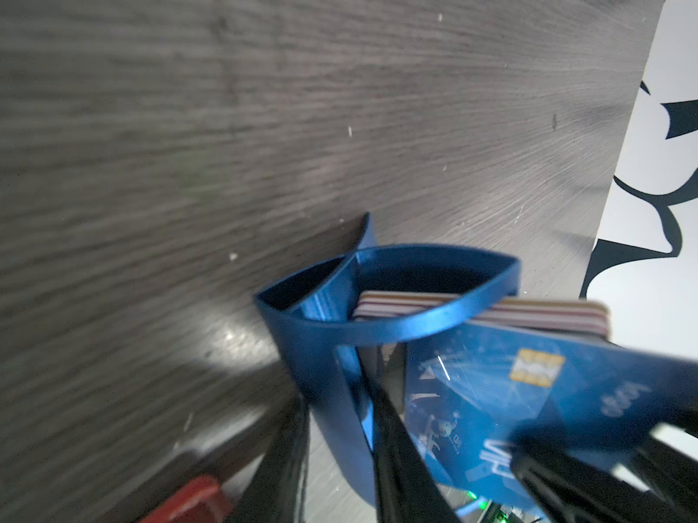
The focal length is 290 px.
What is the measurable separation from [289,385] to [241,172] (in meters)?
0.062

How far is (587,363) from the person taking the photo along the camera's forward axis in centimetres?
7.2

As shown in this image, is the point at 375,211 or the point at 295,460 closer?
the point at 295,460

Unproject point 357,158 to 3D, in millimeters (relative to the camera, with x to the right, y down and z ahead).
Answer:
(2, -28, 85)

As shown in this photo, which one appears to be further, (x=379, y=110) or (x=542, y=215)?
(x=542, y=215)

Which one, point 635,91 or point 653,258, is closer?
point 635,91

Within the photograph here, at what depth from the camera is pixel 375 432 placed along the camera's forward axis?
0.085 metres

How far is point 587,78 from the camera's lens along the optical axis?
217mm

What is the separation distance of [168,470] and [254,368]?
2.9cm

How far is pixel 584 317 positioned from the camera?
2.74 inches

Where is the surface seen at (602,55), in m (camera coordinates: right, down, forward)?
(0.194, -0.149, 0.231)

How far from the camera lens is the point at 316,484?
0.117 metres

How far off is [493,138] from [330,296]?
0.381ft

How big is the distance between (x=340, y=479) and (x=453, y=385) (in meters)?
0.078

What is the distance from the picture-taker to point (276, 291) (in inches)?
3.04

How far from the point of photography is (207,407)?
2.91 inches

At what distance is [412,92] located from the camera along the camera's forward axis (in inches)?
3.69

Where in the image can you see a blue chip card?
(497, 398)
